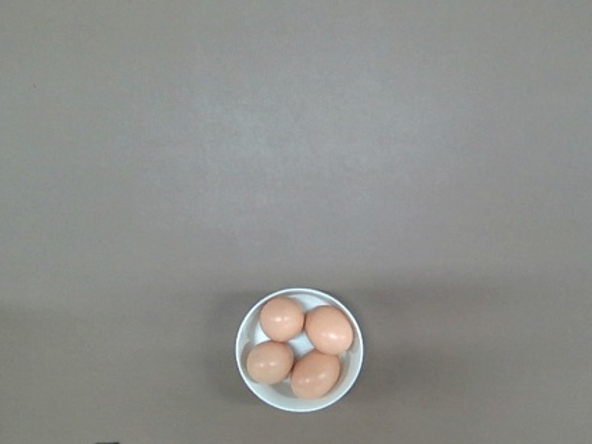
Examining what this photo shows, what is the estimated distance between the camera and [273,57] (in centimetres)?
53.4

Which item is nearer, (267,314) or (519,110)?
(267,314)

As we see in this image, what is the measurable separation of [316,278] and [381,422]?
0.167m

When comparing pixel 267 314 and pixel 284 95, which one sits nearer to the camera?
pixel 267 314

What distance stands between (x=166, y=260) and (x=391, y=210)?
9.09 inches

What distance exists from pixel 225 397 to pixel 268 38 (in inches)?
14.26

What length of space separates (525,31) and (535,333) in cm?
29.9

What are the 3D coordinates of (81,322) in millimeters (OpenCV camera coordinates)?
(-220, 104, 553)

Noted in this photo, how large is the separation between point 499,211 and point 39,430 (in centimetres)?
52.7

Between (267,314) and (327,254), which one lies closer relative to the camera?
(267,314)

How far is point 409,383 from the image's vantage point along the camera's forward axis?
539mm

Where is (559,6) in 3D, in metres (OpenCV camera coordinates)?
(0.253, -0.207, 0.518)

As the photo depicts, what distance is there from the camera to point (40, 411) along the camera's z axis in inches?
21.99

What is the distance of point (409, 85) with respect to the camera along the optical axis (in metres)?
0.528

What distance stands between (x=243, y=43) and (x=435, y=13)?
0.186 metres

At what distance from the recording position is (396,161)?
0.531 meters

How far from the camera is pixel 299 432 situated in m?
0.547

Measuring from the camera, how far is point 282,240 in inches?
21.24

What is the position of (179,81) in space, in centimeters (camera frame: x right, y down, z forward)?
(-11.2, -13.6, 53.9)

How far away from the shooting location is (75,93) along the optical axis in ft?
1.787

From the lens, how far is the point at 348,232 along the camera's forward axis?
1.759 ft
